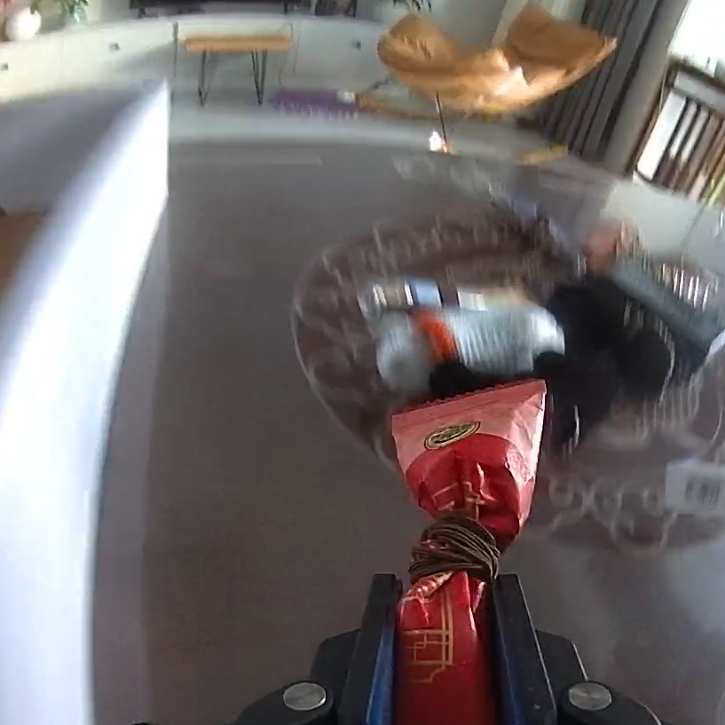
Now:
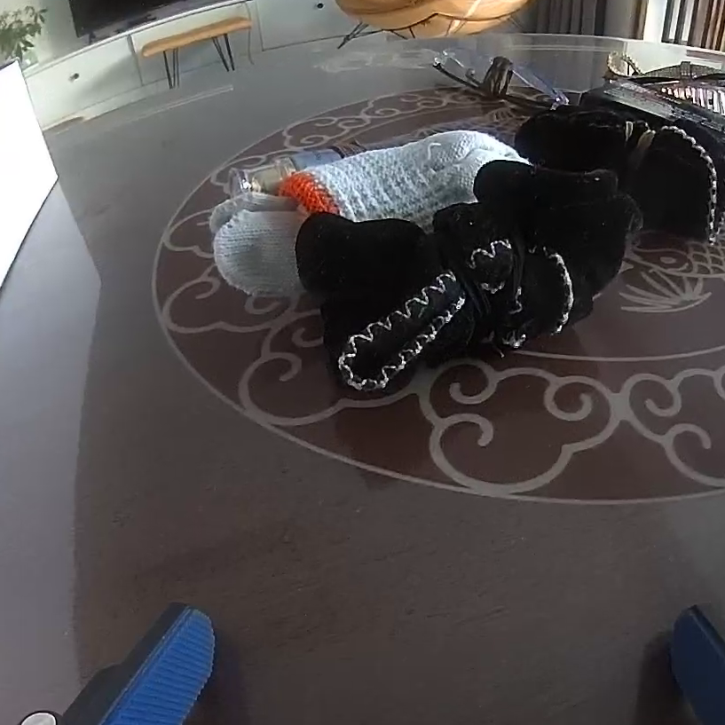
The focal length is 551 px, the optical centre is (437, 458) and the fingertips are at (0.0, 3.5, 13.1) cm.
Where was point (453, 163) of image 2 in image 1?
[524, 333]
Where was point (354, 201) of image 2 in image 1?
[467, 350]
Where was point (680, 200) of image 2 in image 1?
[649, 369]
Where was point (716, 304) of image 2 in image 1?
[653, 447]
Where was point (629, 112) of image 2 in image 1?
[629, 292]
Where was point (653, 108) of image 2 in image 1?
[646, 291]
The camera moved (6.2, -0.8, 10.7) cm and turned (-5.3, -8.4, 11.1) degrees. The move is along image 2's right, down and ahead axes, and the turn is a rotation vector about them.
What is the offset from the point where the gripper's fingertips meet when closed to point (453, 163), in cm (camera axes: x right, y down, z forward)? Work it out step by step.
In image 1: (524, 333)
Lens distortion: large, but it has little effect on this depth
Without the rotation = (524, 333) rotated by (5.3, 8.4, -11.1) degrees = (580, 250)
Shift in x = 580 - 453 = 127 px
Pixels from centre = 580 - 437 = 143 px
Depth = (focal length * move right - pixels from centre * move ahead) / shift = (551 * 6.2 - 143 * 10.7) / 127 = (3416.2 - 1530.1) / 127 = 1886.1 / 127 = 14.9 cm
Right of the camera ~ 0.5 cm
Down from the camera ~ -8.9 cm
Offset = (right, down, depth) - fingertips = (0.5, -8.9, 14.9) - (0.0, 3.5, 13.1) = (0.5, -12.4, 1.8) cm
Between the fingers? no
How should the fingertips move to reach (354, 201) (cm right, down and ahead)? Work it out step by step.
In image 1: (467, 350)
Lens distortion: large, but it has little effect on this depth
Without the rotation = (467, 350) rotated by (5.3, 8.4, -11.1) degrees = (523, 282)
Shift in x = 523 - 354 = 169 px
Pixels from centre = 523 - 437 = 86 px
Depth = (focal length * move right - pixels from centre * move ahead) / shift = (551 * 6.2 - 86 * 10.7) / 169 = (3416.2 - 920.2) / 169 = 2496 / 169 = 14.8 cm
Right of the camera ~ -2.4 cm
Down from the camera ~ -7.5 cm
Offset = (right, down, depth) - fingertips = (-2.4, -7.5, 14.8) - (0.0, 3.5, 13.1) = (-2.4, -11.0, 1.7) cm
Between the fingers? no
